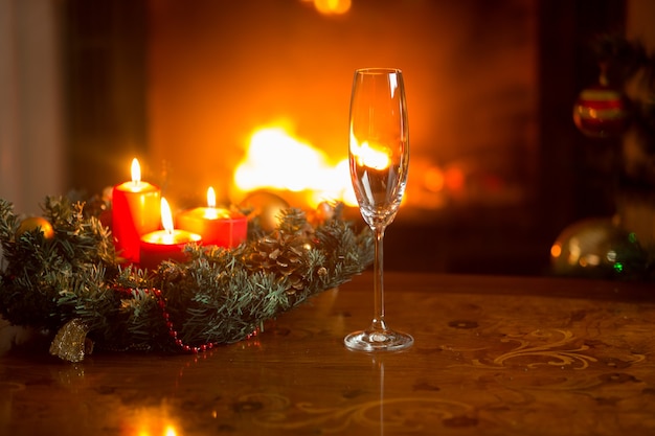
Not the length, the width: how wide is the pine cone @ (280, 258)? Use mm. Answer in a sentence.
The pine cone @ (280, 258) measures 50 millimetres across.
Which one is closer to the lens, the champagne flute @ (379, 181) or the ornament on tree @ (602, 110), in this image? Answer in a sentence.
Comparing the champagne flute @ (379, 181) and the ornament on tree @ (602, 110), the smaller distance from the camera belongs to the champagne flute.
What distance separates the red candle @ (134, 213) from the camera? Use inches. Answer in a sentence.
The distance between the lens and the red candle @ (134, 213) is 48.1 inches.
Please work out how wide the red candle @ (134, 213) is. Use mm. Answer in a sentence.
The width of the red candle @ (134, 213) is 42 millimetres.
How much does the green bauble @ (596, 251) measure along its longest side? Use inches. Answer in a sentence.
Physically, the green bauble @ (596, 251) is about 4.6 inches in length.
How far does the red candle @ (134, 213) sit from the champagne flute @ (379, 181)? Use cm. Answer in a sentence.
The vector from the champagne flute @ (379, 181) to the red candle @ (134, 213) has a length of 22.2 centimetres.
